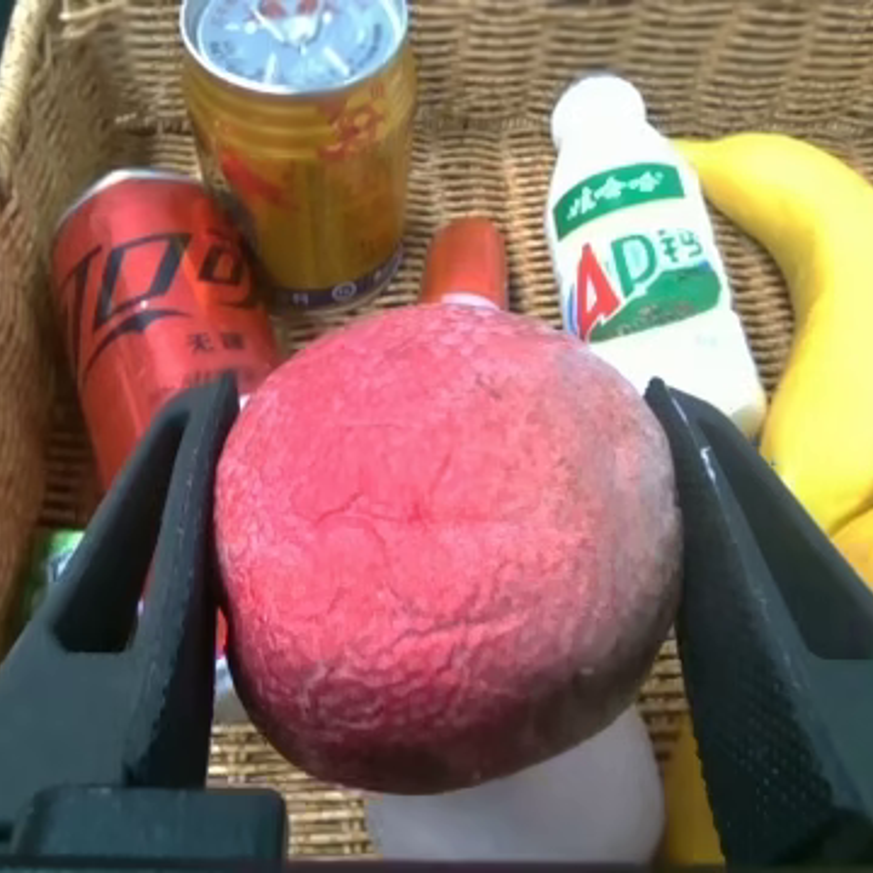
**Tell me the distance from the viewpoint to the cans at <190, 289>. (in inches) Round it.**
The camera is 8 inches from the cans at <190, 289>.

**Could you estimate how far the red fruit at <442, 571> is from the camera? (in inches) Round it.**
4 inches.

